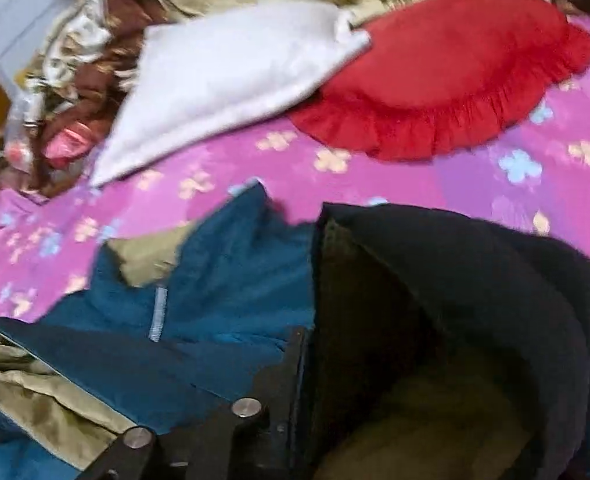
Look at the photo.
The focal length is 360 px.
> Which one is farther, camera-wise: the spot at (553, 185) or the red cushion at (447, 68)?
the red cushion at (447, 68)
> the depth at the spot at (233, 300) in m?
0.240 m
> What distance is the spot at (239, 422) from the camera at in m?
0.073 m
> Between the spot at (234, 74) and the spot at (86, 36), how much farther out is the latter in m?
0.182 m
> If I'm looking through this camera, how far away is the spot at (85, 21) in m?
0.590 m
